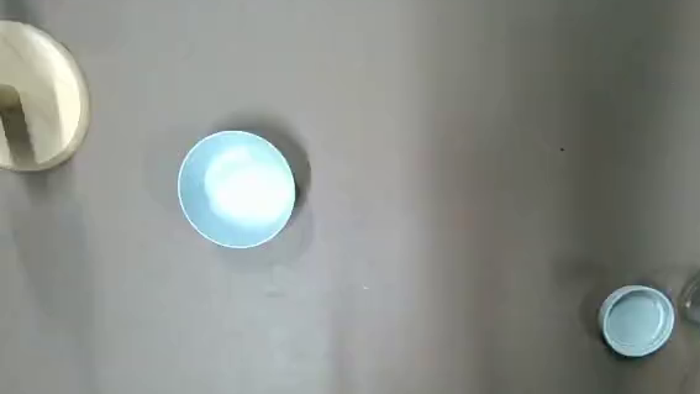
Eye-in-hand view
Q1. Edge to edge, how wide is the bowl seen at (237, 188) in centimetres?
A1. roughly 12.2 centimetres

